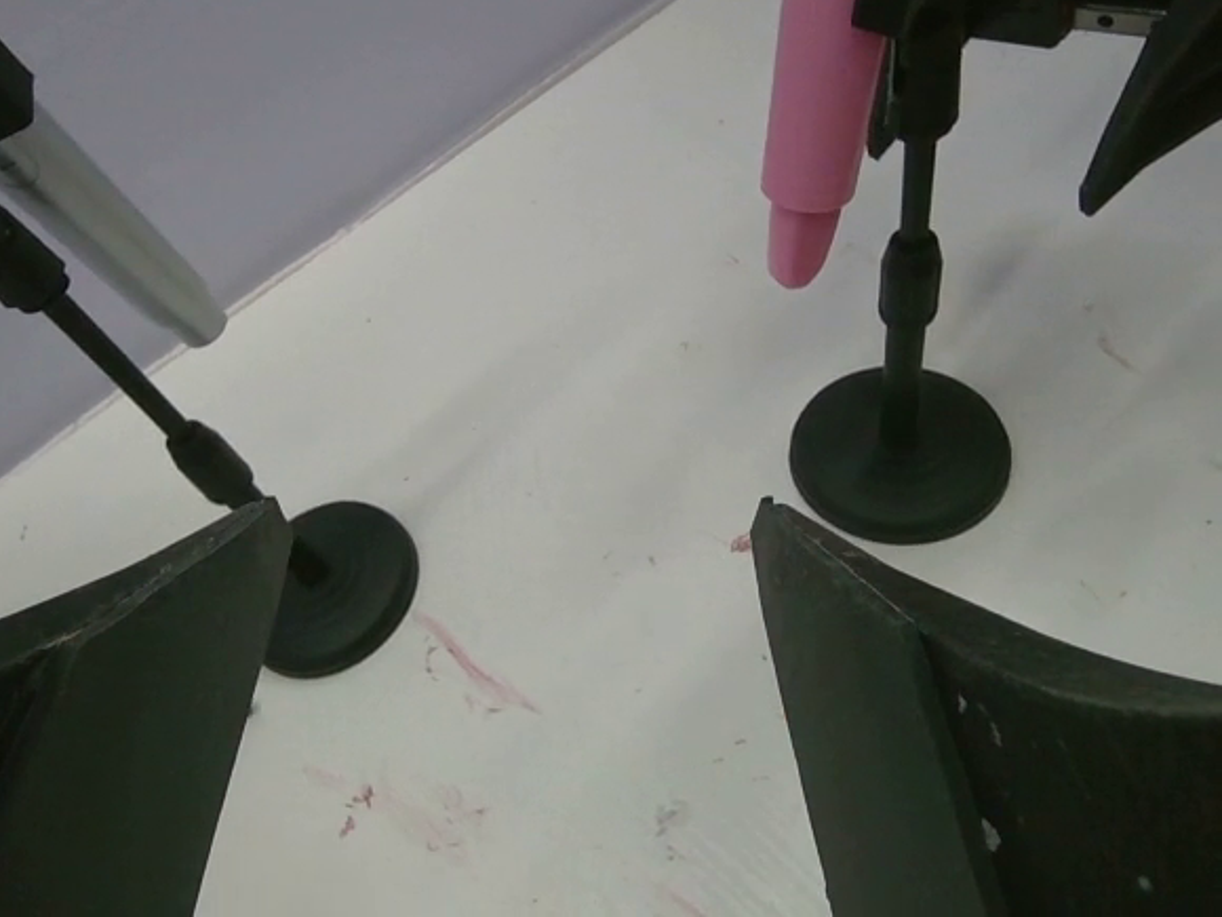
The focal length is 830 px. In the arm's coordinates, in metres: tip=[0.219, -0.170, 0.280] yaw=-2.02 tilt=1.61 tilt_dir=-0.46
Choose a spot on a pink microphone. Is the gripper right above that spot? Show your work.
Pink microphone: pixel (826, 72)
Going straight down, the gripper lands at: (707, 885)
Error right in the picture ≈ 0.088 m
Error up in the picture ≈ 0.153 m
Picture right, in the arm's axes = (cos(yaw), sin(yaw)) = (cos(-2.02), sin(-2.02)) = (-0.434, -0.901)
Picture up, in the arm's axes = (-sin(yaw), cos(yaw)) = (0.901, -0.434)
Move = error right × picture right + error up × picture up = 0.088 × (-0.434, -0.901) + 0.153 × (0.901, -0.434) = (0.100, -0.146) m
New position = tip + move = (0.219, -0.170) + (0.100, -0.146) = (0.319, -0.316) m
Length of the move = √(0.100² + (-0.146)²) = 0.177 m
Lined up (within 0.02 m)? 0.177 ≥ 0.02, so no
